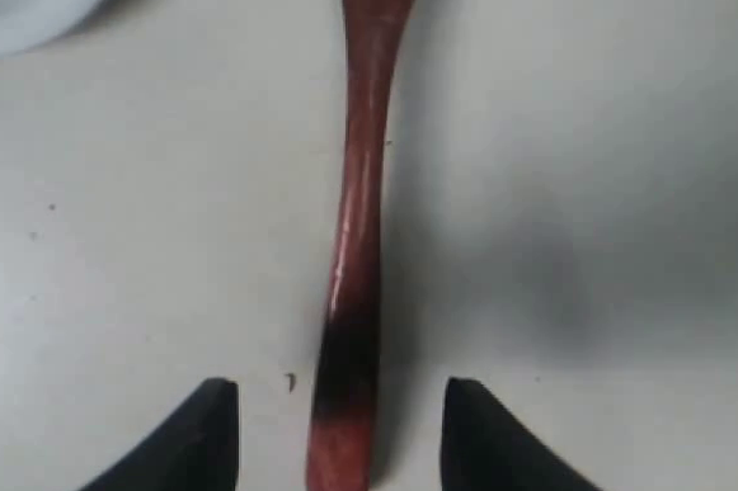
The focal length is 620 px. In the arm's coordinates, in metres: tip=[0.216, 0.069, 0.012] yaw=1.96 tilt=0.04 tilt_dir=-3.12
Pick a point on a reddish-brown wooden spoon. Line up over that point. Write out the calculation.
Reddish-brown wooden spoon: pixel (376, 3)
Where the gripper would land: (342, 366)
Error right in the image ≈ 0.005 m
Error up in the image ≈ 0.077 m
Image right, in the arm's axes = (cos(yaw), sin(yaw)) = (cos(1.96), sin(1.96)) = (-0.379, 0.925)
Image up, in the arm's axes = (-sin(yaw), cos(yaw)) = (-0.925, -0.379)
Move = error right · image right + error up · image up = 0.005 · (-0.379, 0.925) + 0.077 · (-0.925, -0.379) = (-0.073, -0.025) m
New position = tip + move = (0.216, 0.069) + (-0.073, -0.025) = (0.143, 0.044) m
Length of the move = √((-0.073)² + (-0.025)²) = 0.077 m
Already lined up (within 0.02 m)? 0.077 ≥ 0.02, so no
